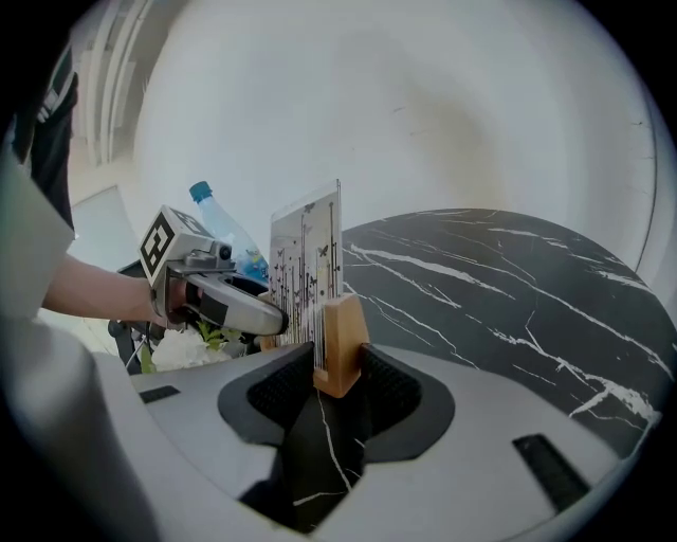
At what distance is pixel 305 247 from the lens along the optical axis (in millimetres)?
132

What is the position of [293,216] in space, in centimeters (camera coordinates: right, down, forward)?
(-4.2, -4.8, 14.1)

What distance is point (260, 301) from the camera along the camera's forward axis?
0.125 m

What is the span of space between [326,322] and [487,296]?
0.145m

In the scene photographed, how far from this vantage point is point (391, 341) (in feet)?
0.409

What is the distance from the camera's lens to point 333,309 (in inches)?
4.05

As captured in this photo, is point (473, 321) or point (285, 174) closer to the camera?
point (473, 321)

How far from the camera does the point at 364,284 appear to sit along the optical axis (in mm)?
216

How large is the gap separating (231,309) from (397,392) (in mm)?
126

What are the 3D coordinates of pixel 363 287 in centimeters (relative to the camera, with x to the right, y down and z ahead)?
(3.3, 2.5, 21.1)

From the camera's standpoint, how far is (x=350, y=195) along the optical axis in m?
0.473

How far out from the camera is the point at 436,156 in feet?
1.063

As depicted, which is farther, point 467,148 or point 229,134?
point 229,134

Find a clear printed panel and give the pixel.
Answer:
(307, 265)

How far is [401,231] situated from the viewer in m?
0.332

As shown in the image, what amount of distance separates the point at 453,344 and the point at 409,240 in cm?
21.3

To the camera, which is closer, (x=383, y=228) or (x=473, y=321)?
(x=473, y=321)

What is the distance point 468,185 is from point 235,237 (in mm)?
538
